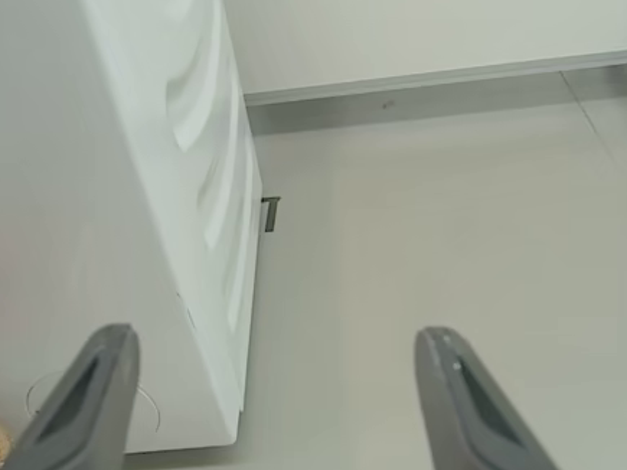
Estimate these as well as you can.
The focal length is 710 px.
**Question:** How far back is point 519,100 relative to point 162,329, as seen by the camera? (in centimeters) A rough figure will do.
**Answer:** 57 centimetres

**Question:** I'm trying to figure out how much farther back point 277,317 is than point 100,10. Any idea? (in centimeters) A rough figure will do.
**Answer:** 37 centimetres

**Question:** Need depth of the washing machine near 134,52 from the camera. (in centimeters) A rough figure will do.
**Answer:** 42 centimetres

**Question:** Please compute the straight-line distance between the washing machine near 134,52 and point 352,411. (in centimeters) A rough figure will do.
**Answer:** 36 centimetres

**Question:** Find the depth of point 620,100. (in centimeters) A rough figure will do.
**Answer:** 101 centimetres

